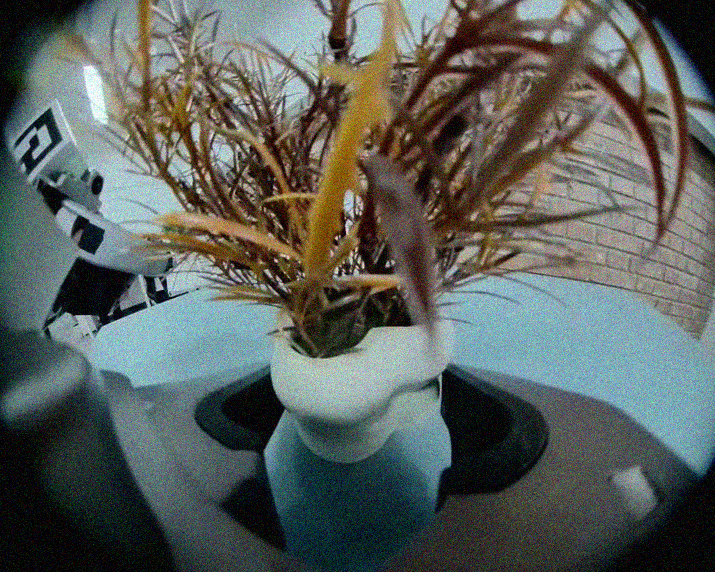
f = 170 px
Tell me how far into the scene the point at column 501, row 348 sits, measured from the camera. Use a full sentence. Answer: Seen from the camera, the point at column 501, row 348 lies at a depth of 0.144 m.
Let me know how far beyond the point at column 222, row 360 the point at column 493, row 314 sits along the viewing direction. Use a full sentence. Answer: In this image, the point at column 493, row 314 is behind the point at column 222, row 360 by roughly 0.047 m.
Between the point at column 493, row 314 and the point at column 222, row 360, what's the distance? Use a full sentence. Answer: The distance separating the point at column 493, row 314 and the point at column 222, row 360 is roughly 0.347 m.
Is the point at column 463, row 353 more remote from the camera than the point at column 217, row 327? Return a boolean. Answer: false
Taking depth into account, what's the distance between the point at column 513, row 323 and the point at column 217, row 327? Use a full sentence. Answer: Measured in 3D, the distance from the point at column 513, row 323 to the point at column 217, row 327 is 0.417 m.
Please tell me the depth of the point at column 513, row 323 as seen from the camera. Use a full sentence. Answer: The point at column 513, row 323 sits 0.178 m from the camera.
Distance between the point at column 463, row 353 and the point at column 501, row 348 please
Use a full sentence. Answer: A straight line from the point at column 463, row 353 to the point at column 501, row 348 would be 0.047 m long.
